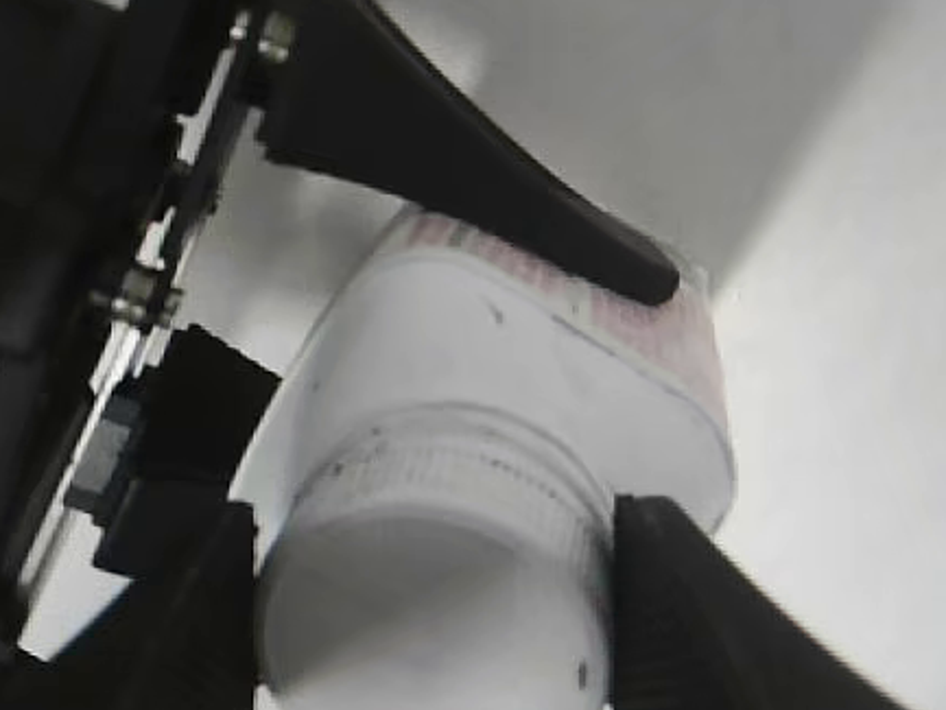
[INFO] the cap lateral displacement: 0.001 meters to the left.
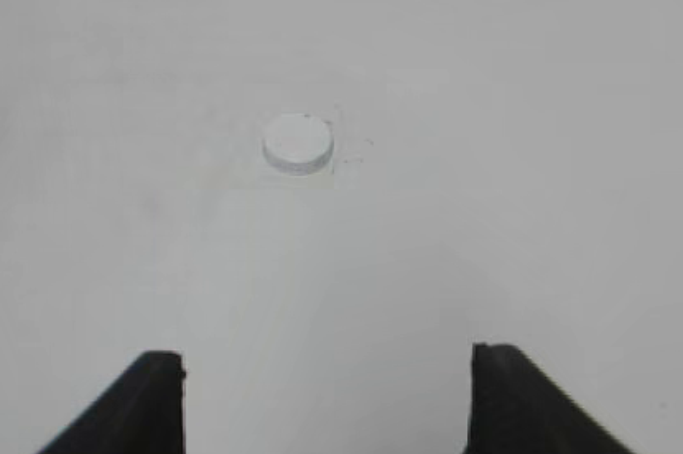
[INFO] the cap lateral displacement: 0.012 meters to the left.
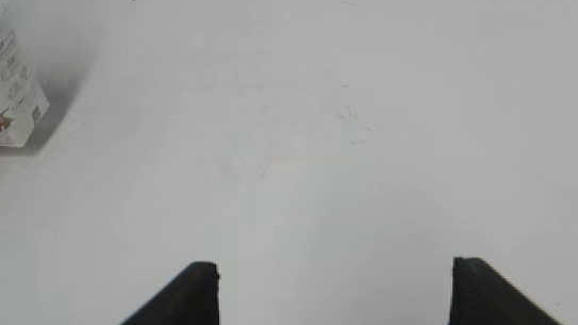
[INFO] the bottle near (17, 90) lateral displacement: 0.229 meters to the left.
